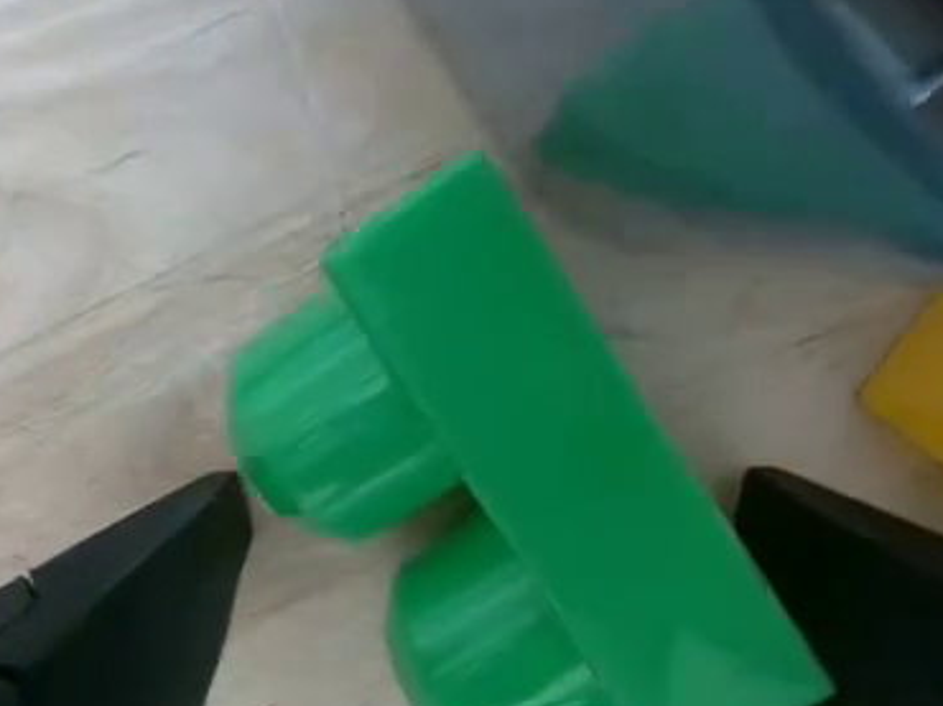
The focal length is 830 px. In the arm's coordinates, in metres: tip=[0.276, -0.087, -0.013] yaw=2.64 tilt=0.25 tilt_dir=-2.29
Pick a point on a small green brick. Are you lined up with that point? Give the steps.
Small green brick: at (516, 498)
Where the gripper would land: (483, 496)
Gap right in the image: about -0.001 m
Gap up in the image: about 0.008 m
Image right, in the arm's axes = (cos(yaw), sin(yaw)) = (cos(2.64), sin(2.64)) = (-0.877, 0.481)
Image up, in the arm's axes = (-sin(yaw), cos(yaw)) = (-0.481, -0.877)
Move = gap right * image right + gap up * image up = -0.001 * (-0.877, 0.481) + 0.008 * (-0.481, -0.877) = (-0.003, -0.007) m
New position = tip + move = (0.276, -0.087) + (-0.003, -0.007) = (0.273, -0.094) m
Length of the move = sqrt((-0.003)^2 + (-0.007)^2) = 0.008 m
Lined up (within 0.02 m)? 0.008 < 0.02, so yes
